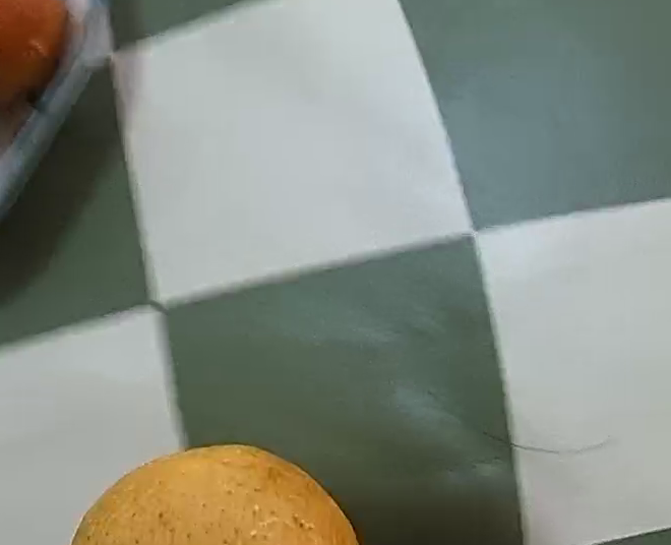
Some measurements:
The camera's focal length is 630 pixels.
[request] At what distance from the camera does the point at <558, 390> appear? Measure in cm. Leave out the unit.
[reply] 13.7
[request] Estimate the distance between the camera and the point at <19, 357>. Measure in cm. Leave out the unit.
[reply] 16.0
[request] Along the viewing direction, how far away is the point at <201, 311>? Measure in cm. Leave out the unit.
[reply] 15.3
[request] What is the direct line distance between the point at <664, 141> and the point at <53, 95>? Measure in cm. Leave out the unit.
[reply] 14.8
[request] Between the point at <285, 116> and the point at <19, 357>, how far is it? Measure in cm. Leave out the unit.
[reply] 9.9
[request] Find the distance between the point at <445, 509> and the camera. Measure in cm. Leave out the unit.
[reply] 13.7
